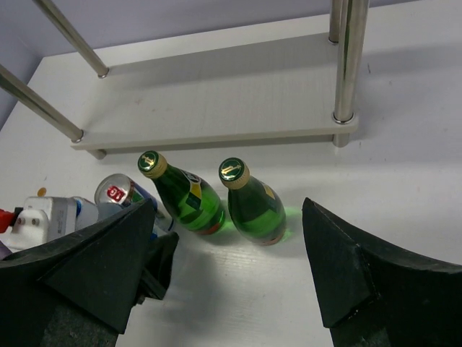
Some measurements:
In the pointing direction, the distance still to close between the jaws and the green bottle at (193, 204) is 11.1 centimeters.
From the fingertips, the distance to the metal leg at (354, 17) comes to 22.8 centimeters.
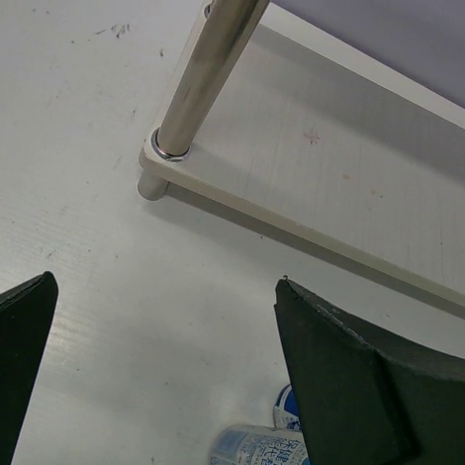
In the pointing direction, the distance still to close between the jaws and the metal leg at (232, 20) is 11.5 centimeters.
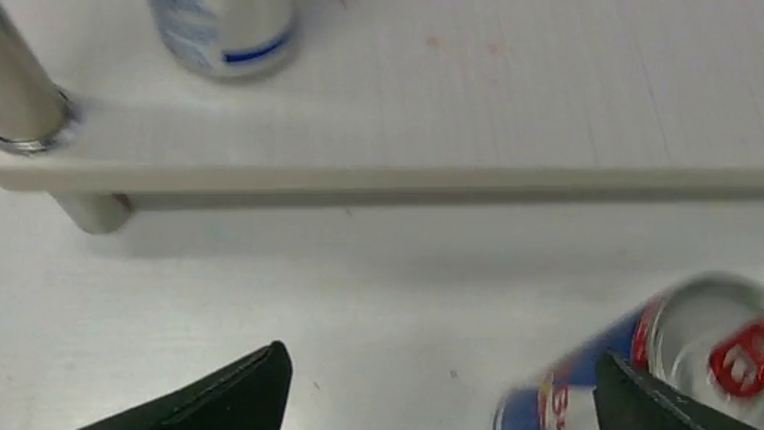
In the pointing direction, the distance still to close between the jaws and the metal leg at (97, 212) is 9.8 centimeters.
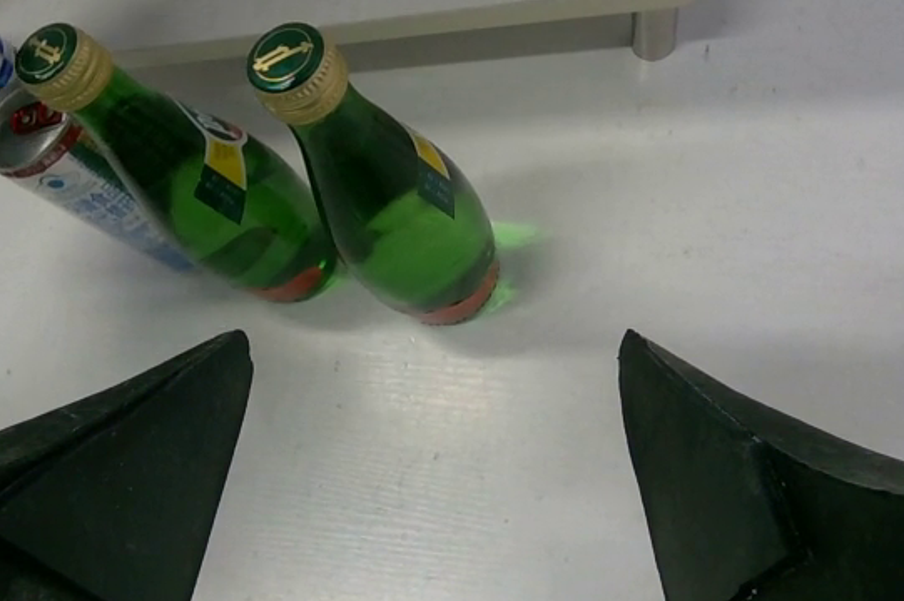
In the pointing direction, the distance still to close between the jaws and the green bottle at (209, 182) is 12.0 centimeters.
